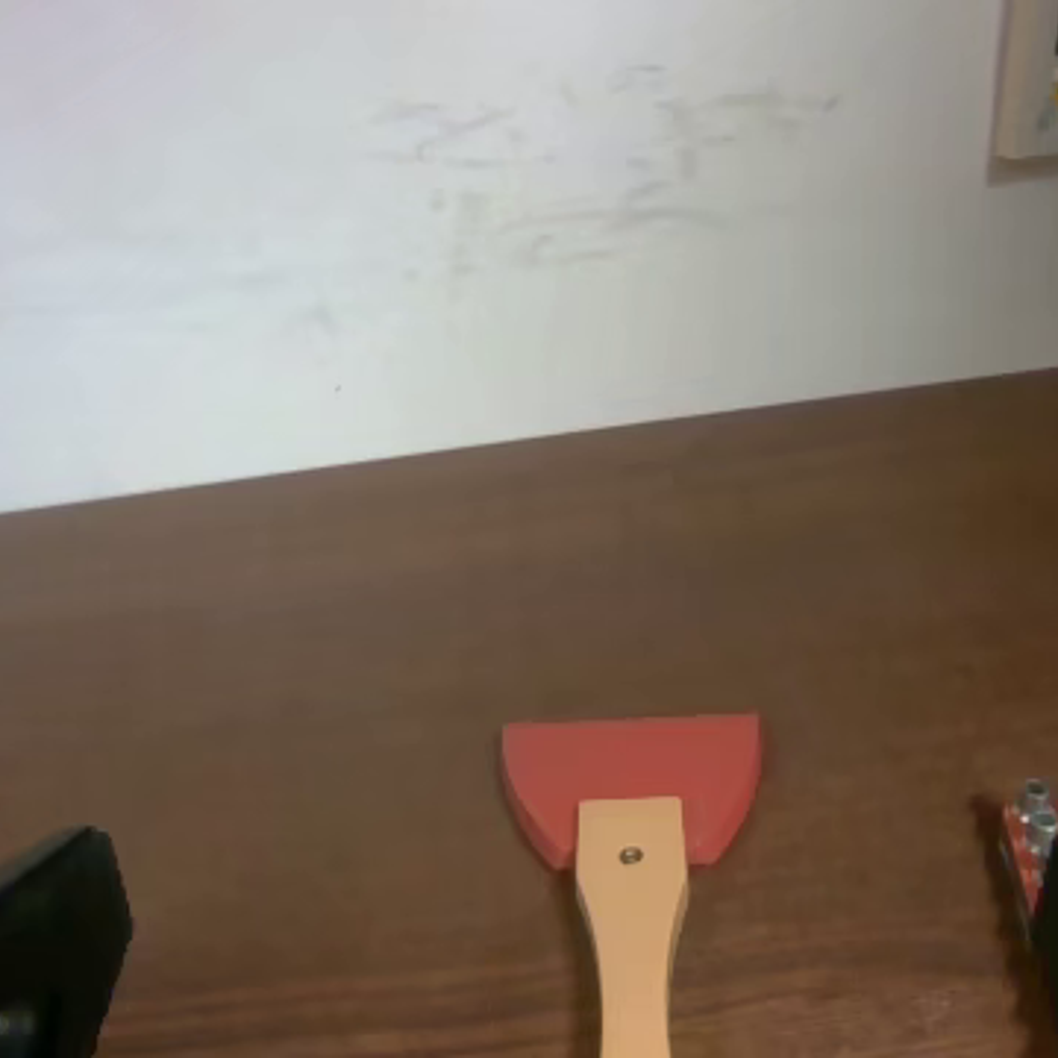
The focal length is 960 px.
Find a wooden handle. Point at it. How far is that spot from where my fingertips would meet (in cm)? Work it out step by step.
Where the fingertips would meet: pixel (568, 876), depth ≈ 9.5 cm
Wooden handle: pixel (627, 862), depth ≈ 29.9 cm
Ahead = object depth − fingertip depth = 29.9 − 9.5 = 20.4 cm
Right of the fingertips ≈ 1.8 cm
Down from the fingertips ≈ 7.1 cm
Total distance = √(ahead² + right² + down²) = √(20.4² + 1.8² + 7.1²) = 21.7 cm
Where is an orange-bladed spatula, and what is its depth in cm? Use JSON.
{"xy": [627, 789], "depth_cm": 33.0}
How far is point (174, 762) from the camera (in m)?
0.38
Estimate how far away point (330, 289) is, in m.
0.58
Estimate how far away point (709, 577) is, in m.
0.46
